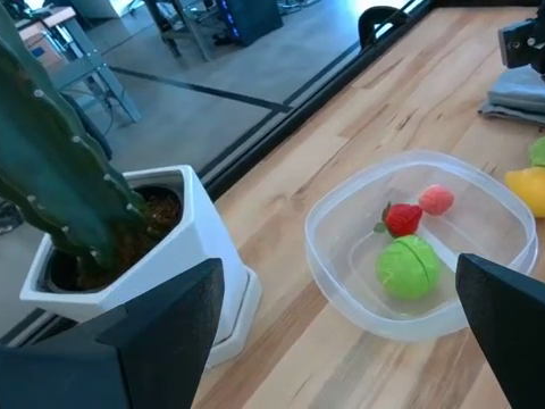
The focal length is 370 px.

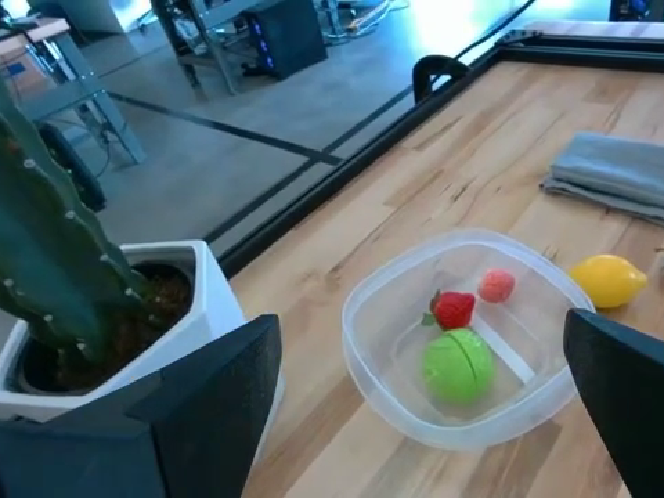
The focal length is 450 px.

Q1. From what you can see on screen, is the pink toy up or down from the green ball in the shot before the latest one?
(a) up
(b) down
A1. a

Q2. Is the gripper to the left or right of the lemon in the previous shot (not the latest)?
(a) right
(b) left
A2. b

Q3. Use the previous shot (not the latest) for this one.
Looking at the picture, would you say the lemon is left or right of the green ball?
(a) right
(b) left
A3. a

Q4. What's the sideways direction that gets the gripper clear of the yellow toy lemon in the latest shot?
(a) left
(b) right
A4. a

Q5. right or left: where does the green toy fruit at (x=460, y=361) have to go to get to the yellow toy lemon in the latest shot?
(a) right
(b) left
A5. a

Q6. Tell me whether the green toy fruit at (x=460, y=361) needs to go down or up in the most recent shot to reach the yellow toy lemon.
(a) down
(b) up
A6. b

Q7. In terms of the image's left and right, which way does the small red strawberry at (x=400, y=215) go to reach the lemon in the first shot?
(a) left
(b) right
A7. b

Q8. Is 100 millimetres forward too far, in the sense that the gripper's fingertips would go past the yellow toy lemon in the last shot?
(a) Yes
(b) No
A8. b

